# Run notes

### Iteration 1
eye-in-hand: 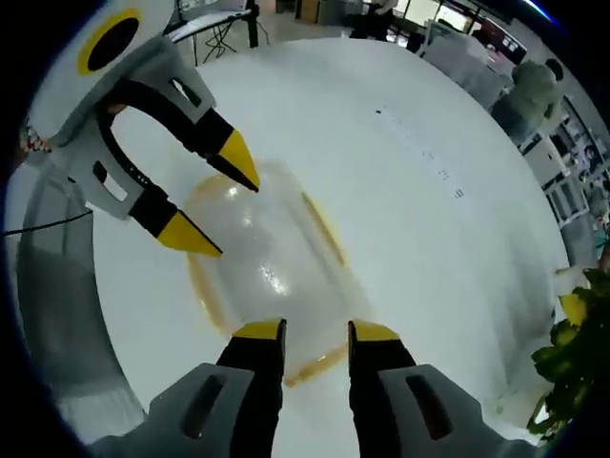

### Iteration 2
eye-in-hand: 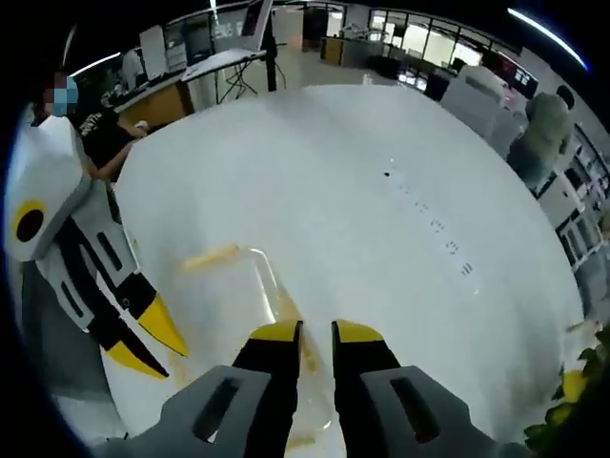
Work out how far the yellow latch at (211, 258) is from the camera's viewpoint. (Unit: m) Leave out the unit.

0.239

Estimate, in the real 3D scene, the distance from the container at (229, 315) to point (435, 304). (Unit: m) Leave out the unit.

0.253


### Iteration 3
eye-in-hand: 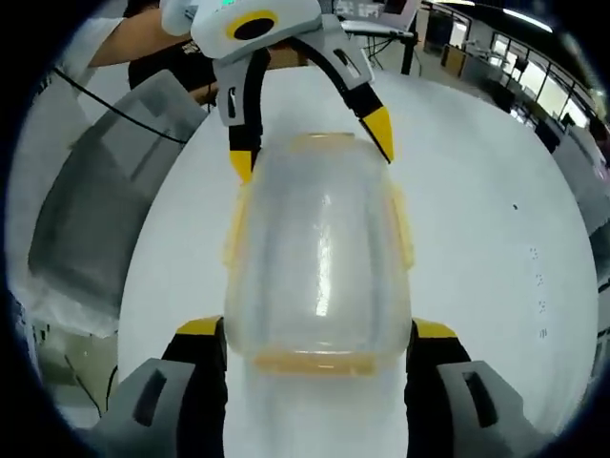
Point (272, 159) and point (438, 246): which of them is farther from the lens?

point (438, 246)

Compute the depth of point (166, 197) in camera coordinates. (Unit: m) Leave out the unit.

0.242

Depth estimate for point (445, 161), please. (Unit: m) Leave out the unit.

0.246

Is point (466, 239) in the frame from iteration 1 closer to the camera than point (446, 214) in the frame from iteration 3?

no

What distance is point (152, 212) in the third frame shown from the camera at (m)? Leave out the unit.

0.233

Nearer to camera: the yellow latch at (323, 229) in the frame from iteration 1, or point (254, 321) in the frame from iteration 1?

point (254, 321) in the frame from iteration 1

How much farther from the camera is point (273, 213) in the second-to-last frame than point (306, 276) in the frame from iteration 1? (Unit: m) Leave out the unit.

0.067

